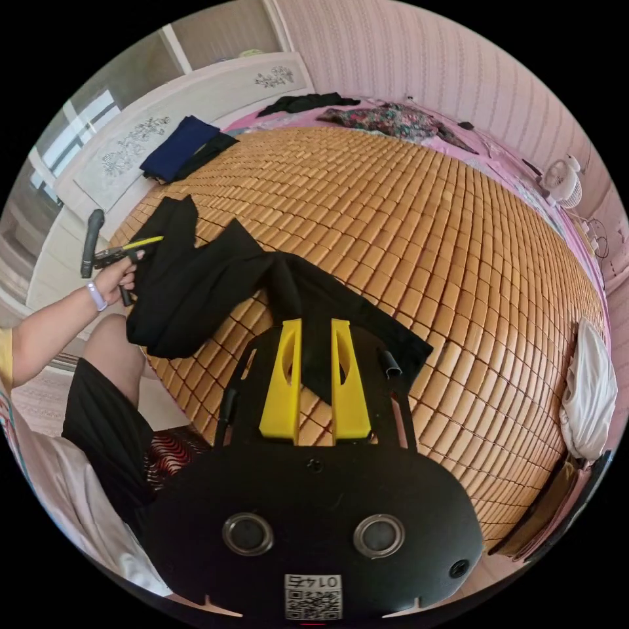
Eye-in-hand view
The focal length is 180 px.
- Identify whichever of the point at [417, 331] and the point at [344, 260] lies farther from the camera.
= point at [344, 260]
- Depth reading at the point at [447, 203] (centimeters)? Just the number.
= 25.3
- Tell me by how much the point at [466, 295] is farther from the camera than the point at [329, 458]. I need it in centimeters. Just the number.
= 15.1
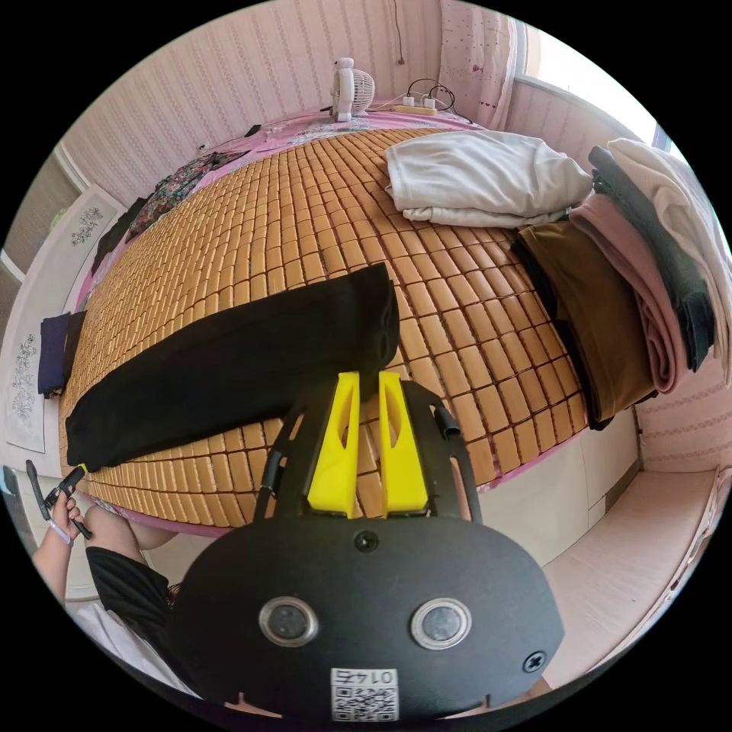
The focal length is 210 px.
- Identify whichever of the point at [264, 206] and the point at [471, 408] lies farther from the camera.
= point at [264, 206]
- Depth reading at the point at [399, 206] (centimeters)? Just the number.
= 21.2
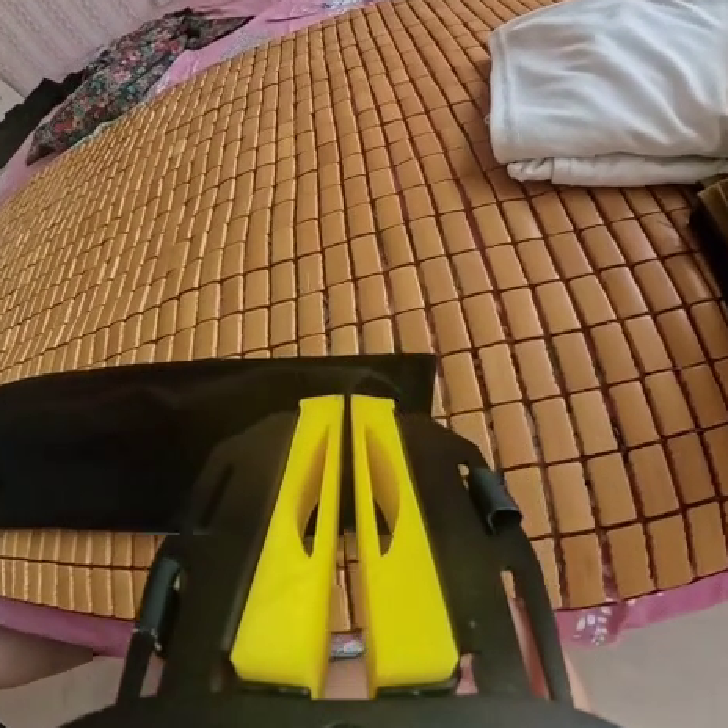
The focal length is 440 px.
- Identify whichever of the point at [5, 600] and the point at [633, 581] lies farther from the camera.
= point at [5, 600]
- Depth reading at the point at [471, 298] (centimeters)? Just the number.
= 29.2
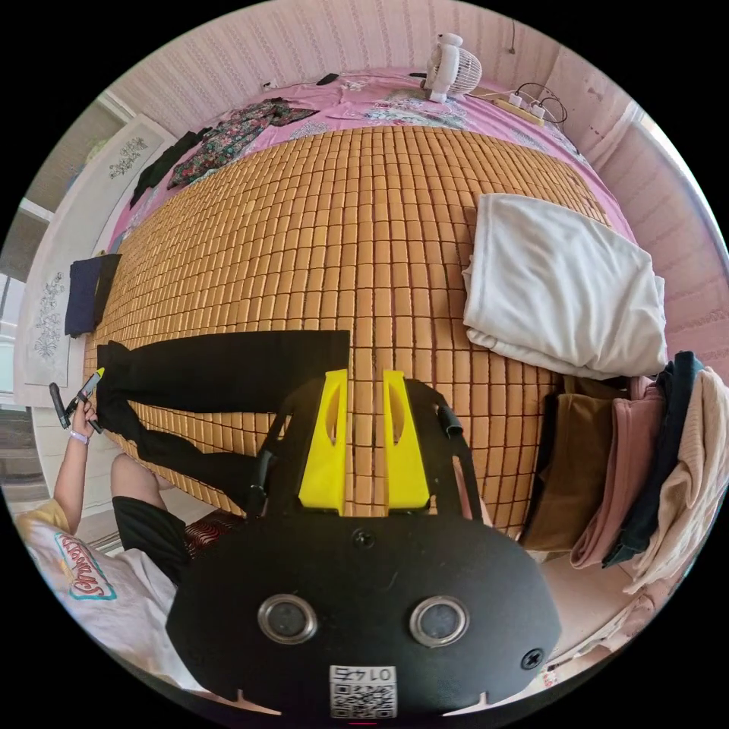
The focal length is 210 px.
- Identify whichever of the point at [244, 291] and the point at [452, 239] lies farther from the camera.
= point at [244, 291]
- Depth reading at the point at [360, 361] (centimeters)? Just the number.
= 25.9
